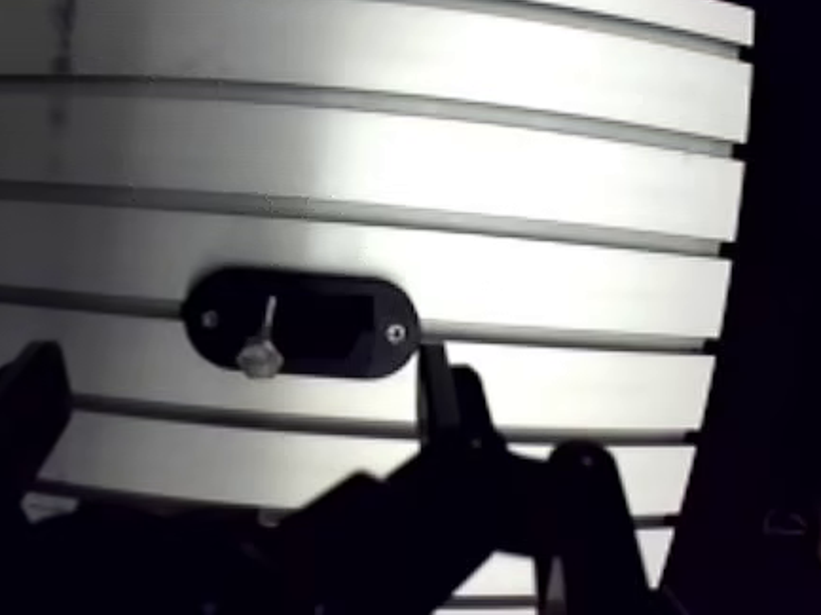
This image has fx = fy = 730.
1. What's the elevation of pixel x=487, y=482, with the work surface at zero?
~0.215 meters
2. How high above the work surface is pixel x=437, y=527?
~0.224 meters
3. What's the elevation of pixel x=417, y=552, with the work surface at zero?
~0.228 meters
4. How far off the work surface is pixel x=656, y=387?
~0.000 meters
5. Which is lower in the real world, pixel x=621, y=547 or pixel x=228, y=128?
pixel x=228, y=128
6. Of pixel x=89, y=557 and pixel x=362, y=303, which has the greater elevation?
pixel x=89, y=557
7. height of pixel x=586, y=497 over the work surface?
~0.223 meters
